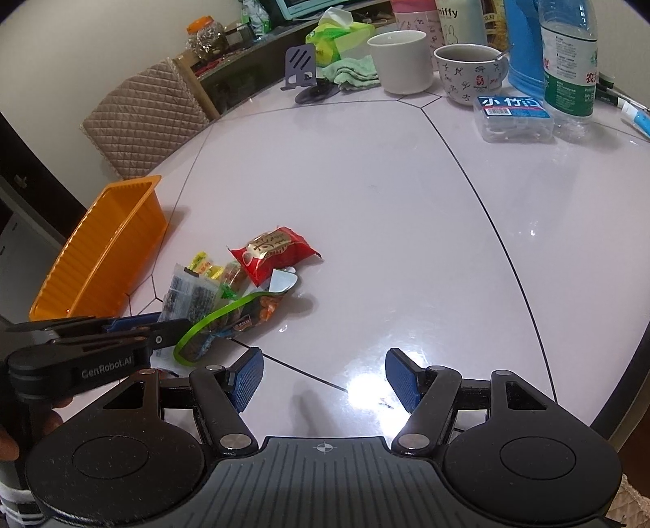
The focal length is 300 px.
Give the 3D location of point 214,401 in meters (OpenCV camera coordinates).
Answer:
(-0.030, 0.032, 0.072)

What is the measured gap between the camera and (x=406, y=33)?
315 millimetres

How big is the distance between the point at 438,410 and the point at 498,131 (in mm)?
306

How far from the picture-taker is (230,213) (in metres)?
0.338

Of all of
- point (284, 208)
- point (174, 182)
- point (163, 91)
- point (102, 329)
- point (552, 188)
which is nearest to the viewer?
point (102, 329)

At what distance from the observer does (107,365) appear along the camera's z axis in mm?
124

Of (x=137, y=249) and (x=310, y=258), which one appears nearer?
(x=310, y=258)

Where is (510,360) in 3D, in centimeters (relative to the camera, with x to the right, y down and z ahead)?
(11.8, 5.1, 16.3)

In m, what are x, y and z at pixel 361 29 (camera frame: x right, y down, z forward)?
(0.068, -0.476, 0.424)

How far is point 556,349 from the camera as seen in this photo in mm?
153

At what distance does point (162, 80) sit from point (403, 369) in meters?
1.226

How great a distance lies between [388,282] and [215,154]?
15.27 inches

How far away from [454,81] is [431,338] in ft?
0.981

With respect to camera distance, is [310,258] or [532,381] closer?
[532,381]

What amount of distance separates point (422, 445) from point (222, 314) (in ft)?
0.610

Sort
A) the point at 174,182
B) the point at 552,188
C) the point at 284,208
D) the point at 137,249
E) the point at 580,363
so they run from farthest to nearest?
1. the point at 174,182
2. the point at 137,249
3. the point at 284,208
4. the point at 552,188
5. the point at 580,363

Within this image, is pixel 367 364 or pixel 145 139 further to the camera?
pixel 145 139

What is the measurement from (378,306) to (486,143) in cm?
21.9

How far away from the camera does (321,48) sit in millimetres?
476

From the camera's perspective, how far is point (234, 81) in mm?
1132

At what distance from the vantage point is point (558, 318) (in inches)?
6.38

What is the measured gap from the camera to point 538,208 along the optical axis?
0.209m

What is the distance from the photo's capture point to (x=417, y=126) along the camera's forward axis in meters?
0.316
